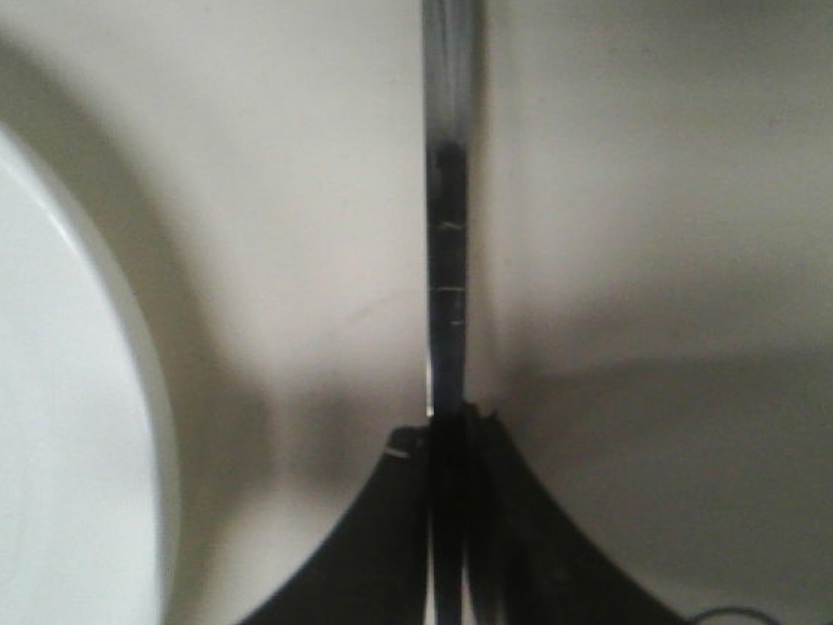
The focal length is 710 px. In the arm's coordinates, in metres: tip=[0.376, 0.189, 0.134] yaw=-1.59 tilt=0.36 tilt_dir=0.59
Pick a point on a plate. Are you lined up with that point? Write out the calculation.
Plate: at (77, 489)
Going straight down, the gripper lands at: (468, 461)
Offset right in the image ≈ -0.078 m
Offset up in the image ≈ -0.008 m
Image right, in the arm's axes = (cos(yaw), sin(yaw)) = (cos(-1.59), sin(-1.59)) = (-0.019, -1.000)
Image up, in the arm's axes = (-sin(yaw), cos(yaw)) = (1.000, -0.019)
Move = offset right * image right + offset up * image up = -0.078 * (-0.019, -1.000) + (-0.008) * (1.000, -0.019) = (-0.007, 0.078) m
New position = tip + move = (0.376, 0.189) + (-0.007, 0.078) = (0.369, 0.267) m
Length of the move = sqrt((-0.007)^2 + 0.078^2) = 0.078 m
Lined up (within 0.02 m)? 0.078 >= 0.02, so no
